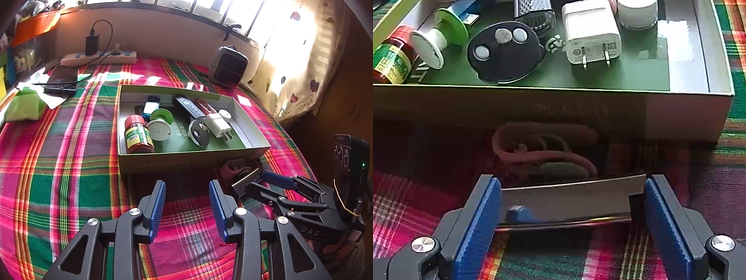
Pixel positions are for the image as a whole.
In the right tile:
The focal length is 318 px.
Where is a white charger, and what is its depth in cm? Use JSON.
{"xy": [591, 32], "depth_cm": 18.1}
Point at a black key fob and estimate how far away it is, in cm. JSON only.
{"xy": [503, 53], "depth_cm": 18.8}
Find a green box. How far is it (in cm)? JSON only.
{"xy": [531, 107], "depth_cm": 14.7}
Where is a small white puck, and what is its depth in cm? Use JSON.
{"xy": [639, 7], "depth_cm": 19.3}
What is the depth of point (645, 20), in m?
0.20
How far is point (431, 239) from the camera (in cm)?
7.7
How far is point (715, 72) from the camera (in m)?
0.15
